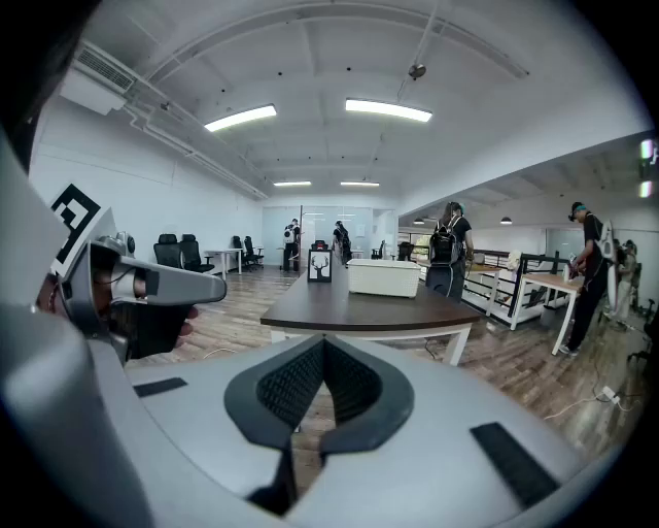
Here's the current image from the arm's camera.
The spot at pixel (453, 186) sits 8.4 feet from the camera.
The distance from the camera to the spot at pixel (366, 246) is 17.7 feet.
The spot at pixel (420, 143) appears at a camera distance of 9.8 feet.
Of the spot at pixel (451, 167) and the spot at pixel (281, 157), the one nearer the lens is the spot at pixel (451, 167).
